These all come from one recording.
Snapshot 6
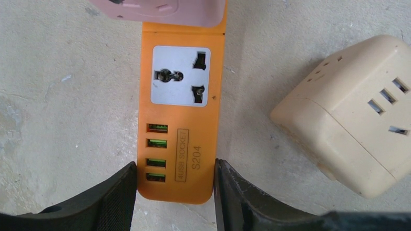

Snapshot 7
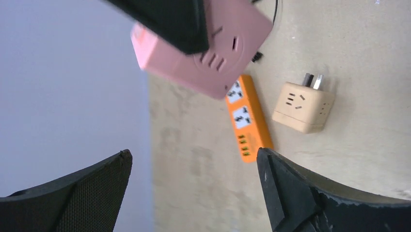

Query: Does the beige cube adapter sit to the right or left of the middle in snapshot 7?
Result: Right.
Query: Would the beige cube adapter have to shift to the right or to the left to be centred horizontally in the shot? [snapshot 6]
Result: Left.
